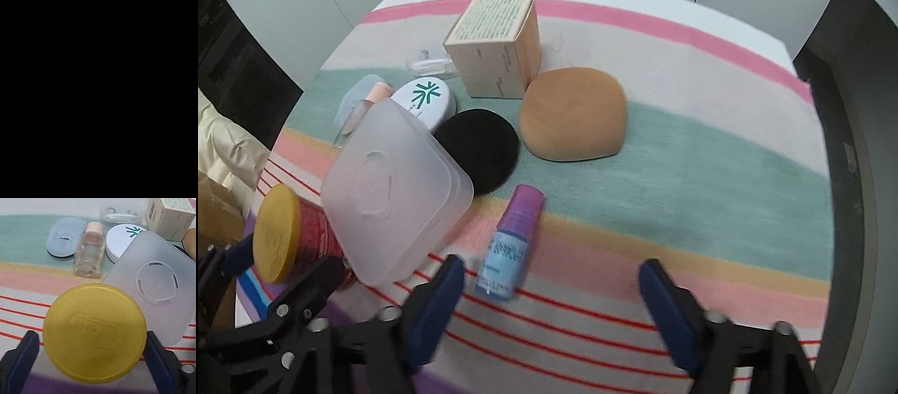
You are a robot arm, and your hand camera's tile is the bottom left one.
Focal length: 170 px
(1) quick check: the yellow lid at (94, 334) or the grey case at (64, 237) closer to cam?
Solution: Should be the yellow lid.
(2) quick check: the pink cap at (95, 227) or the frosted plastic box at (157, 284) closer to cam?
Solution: Should be the frosted plastic box.
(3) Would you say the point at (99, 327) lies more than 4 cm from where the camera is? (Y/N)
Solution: Y
